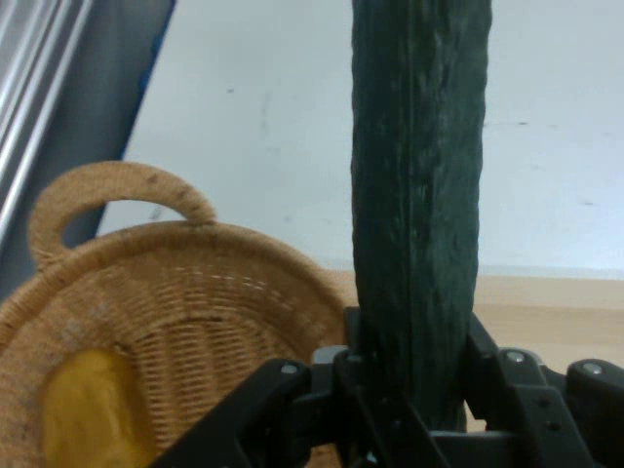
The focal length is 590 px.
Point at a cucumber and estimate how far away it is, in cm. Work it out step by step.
Position in the image: (416, 195)
Opposite edges: (352, 213), (477, 214)
Size in the image = sqrt((477 - 352)^2 + (214 - 213)^2) = 125 px
Real size ≈ 3.0 cm
Depth = focal length * real size / size in the image = 590 * 3.0 / 125 = 14.2 cm
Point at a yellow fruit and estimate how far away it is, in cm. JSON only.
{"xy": [83, 409], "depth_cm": 34.3}
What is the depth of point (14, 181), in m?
0.44
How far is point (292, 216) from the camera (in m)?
0.43
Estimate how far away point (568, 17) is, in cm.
46.5
